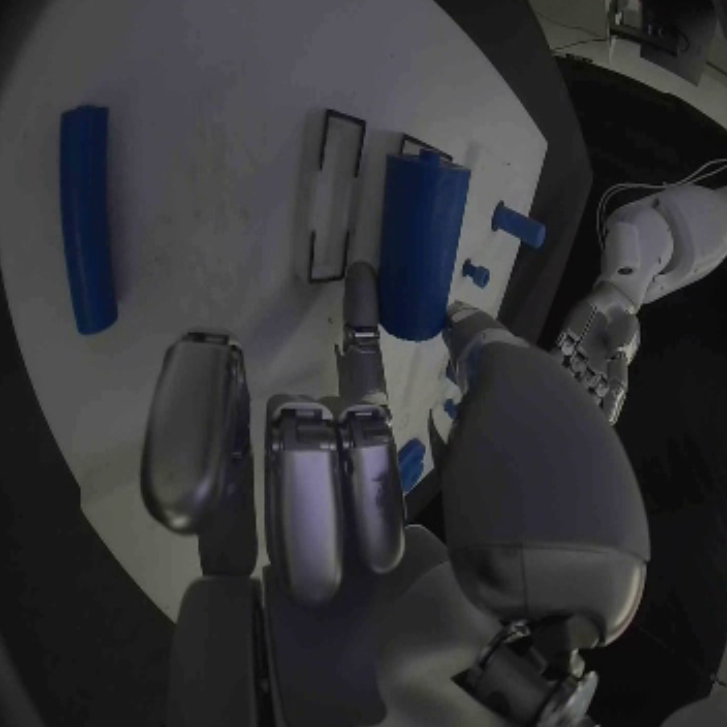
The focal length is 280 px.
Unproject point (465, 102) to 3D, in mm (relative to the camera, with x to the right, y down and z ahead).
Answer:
(59, -132, 136)

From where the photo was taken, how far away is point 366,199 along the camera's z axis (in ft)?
0.373

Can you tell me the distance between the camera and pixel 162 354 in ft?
0.309

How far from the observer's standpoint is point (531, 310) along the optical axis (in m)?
0.436

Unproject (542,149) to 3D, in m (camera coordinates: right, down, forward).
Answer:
(0.187, -0.190, 0.226)

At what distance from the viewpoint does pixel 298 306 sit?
13.1cm

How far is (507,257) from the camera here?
10.19 inches

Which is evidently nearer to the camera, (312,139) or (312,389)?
(312,139)

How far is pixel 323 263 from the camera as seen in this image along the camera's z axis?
116 mm

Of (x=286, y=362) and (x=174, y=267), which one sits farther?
(x=286, y=362)

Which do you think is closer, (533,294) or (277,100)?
(277,100)

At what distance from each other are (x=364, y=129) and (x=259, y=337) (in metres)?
0.084

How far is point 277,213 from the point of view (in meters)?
0.104

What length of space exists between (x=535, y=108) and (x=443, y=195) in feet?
0.726

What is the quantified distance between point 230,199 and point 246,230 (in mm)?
12

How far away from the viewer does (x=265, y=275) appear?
0.370 ft

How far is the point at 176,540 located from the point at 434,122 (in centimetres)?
22.6

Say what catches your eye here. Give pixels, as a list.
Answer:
- slim bar (87, 215)
- blue block (418, 244)
